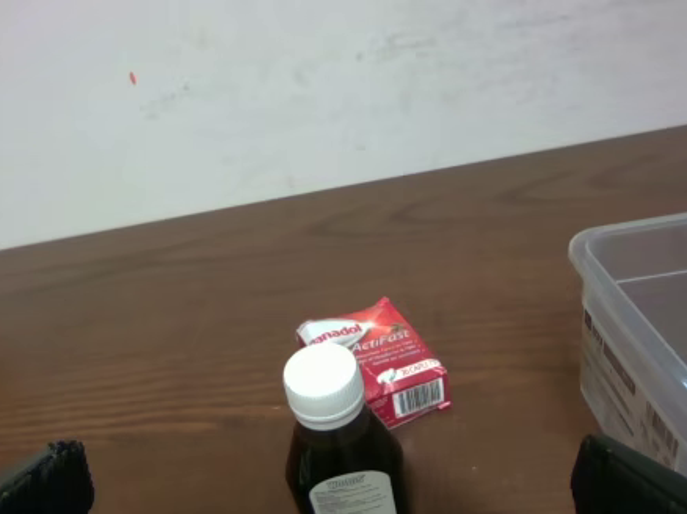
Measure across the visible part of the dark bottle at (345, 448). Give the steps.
Real size ≈ 4.7 cm
Edges: (289, 456), (396, 441)
Size in the image = sqrt((396 - 289)^2 + (456 - 441)^2) = 108 px
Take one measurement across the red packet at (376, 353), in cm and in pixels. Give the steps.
Real size ≈ 8.5 cm
Edges: (339, 316), (432, 409)
Size in the image = sqrt((432 - 339)^2 + (409 - 316)^2) = 132 px
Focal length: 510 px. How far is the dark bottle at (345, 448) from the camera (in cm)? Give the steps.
Depth = focal length * real size / size in the image = 510 * 4.7 / 108 = 22.2 cm
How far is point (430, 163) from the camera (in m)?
0.595
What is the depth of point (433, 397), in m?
0.301
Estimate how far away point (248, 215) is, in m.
0.602
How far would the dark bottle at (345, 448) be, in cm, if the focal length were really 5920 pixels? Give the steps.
Depth = focal length * real size / size in the image = 5920 * 4.7 / 108 = 257.6 cm
